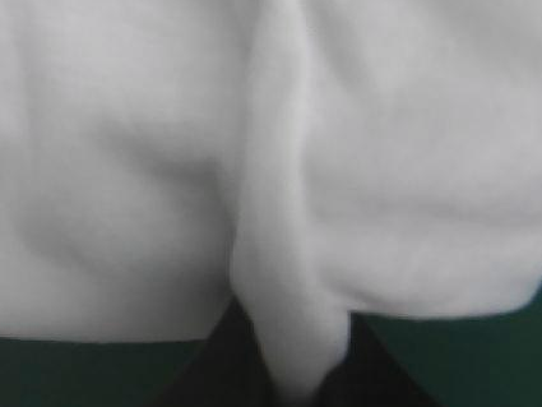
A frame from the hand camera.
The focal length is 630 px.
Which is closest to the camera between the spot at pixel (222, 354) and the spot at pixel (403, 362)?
the spot at pixel (222, 354)
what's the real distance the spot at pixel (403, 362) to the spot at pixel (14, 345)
7.5 cm
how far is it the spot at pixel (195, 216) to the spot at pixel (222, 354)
2.8 cm
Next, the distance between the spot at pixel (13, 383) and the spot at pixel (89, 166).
5.4 cm
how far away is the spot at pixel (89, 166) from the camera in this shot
10.6 cm
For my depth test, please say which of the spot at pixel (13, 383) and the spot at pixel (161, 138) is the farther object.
the spot at pixel (13, 383)
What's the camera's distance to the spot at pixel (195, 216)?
10.9 cm
